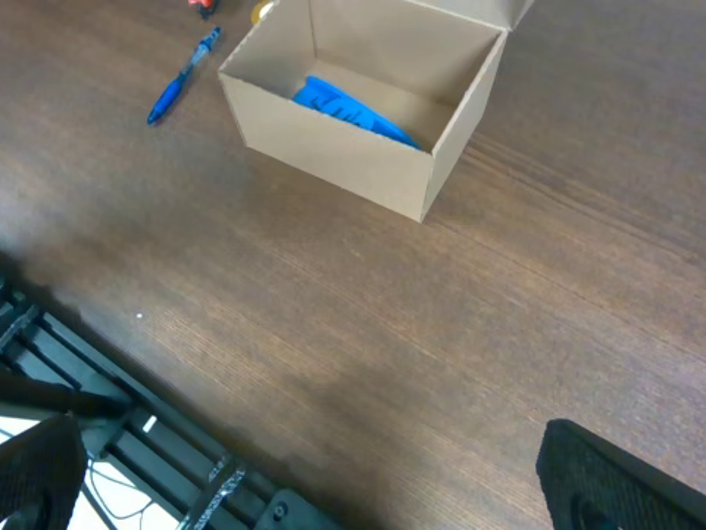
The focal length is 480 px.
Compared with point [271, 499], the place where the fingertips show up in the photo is higher.
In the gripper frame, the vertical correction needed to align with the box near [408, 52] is 6.6 centimeters up.
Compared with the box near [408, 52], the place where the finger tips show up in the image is lower.
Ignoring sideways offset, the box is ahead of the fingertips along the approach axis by 41.7 centimeters.
